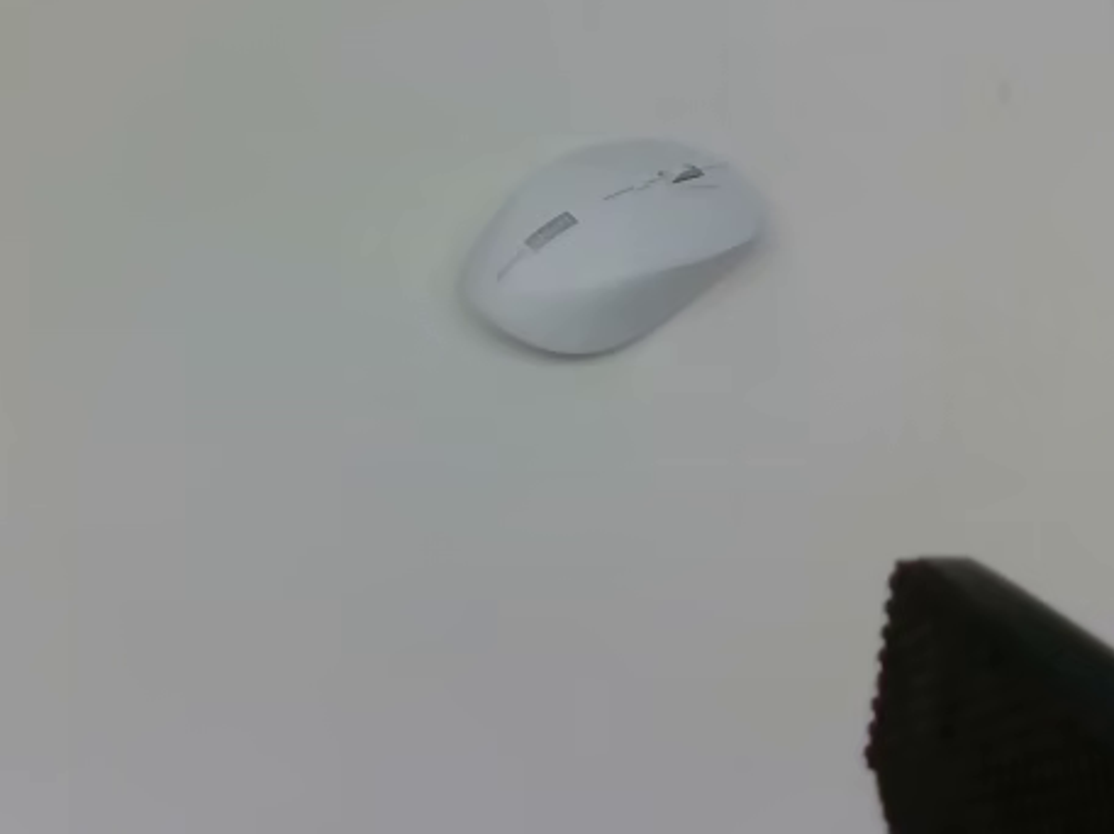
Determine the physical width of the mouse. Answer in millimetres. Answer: about 64 millimetres
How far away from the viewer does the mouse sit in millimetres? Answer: about 452 millimetres
